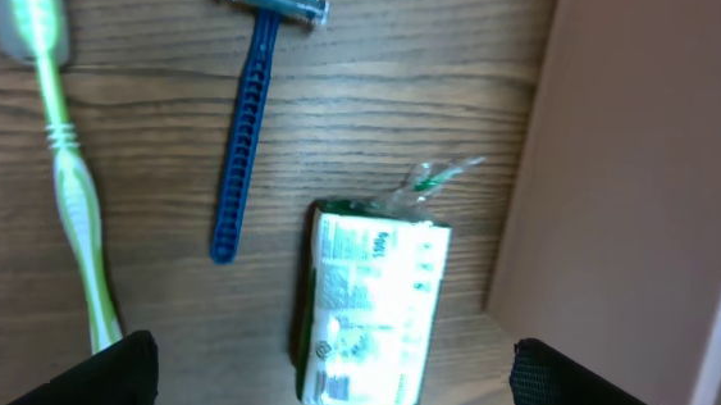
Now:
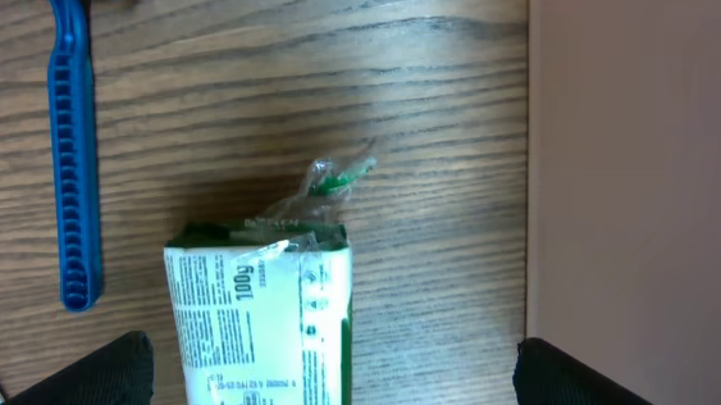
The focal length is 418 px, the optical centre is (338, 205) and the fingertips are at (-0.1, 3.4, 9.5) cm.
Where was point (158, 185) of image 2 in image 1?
[295, 168]
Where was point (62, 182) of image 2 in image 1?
[234, 156]
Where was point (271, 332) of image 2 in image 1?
[391, 285]
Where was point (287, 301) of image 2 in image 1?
[407, 262]
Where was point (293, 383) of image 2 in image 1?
[397, 328]
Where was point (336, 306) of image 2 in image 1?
[437, 270]
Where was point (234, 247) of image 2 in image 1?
[377, 218]
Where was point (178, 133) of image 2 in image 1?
[320, 131]
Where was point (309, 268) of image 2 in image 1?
[426, 238]
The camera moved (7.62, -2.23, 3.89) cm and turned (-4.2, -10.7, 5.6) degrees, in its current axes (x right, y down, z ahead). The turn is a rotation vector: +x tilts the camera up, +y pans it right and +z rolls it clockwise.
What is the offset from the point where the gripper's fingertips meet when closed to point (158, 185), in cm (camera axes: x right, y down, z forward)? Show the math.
Same point in image 1: (295, 168)
Lens distortion: small
Corrected for the turn = (295, 168) rotated by (4.2, 10.7, -5.6) degrees = (368, 138)
Parallax in x = 368 - 158 = 210 px
Pixels from centre = 368 - 338 = 30 px
Depth = (focal length · move right - pixels from centre · move ahead) / parallax = (418 · 7.62 - 30 · 3.89) / 210 = (3185.16 - 116.7) / 210 = 3068.46 / 210 = 14.6 cm
Right of the camera = (x - centre x) · depth / focal length = (158 - 338) · 14.6 / 418 = -6.3 cm
Down from the camera = (y - centre y) · depth / focal length = (185 - 205) · 14.6 / 418 = -0.7 cm
Offset = (right, down, depth) - fingertips = (-6.3, -0.7, 14.6) - (-0.1, 3.4, 9.5) = (-6.2, -4.1, 5.1) cm
Between the fingers? no
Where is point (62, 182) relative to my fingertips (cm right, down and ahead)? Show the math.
Same point in image 1: (234, 156)
Lens distortion: small
Corrected for the turn = (234, 156) rotated by (4.2, 10.7, -5.6) degrees = (308, 133)
Parallax in x = 308 - 62 = 246 px
Pixels from centre = 308 - 338 = -30 px
Depth = (focal length · move right - pixels from centre · move ahead) / parallax = (418 · 7.62 - (-30) · 3.89) / 246 = (3185.16 - (-116.7)) / 246 = 3301.86 / 246 = 13.4 cm
Right of the camera = (x - centre x) · depth / focal length = (62 - 338) · 13.4 / 418 = -8.8 cm
Down from the camera = (y - centre y) · depth / focal length = (182 - 205) · 13.4 / 418 = -0.7 cm
Offset = (right, down, depth) - fingertips = (-8.8, -0.7, 13.4) - (-0.1, 3.4, 9.5) = (-8.7, -4.1, 3.9) cm
Between the fingers? no
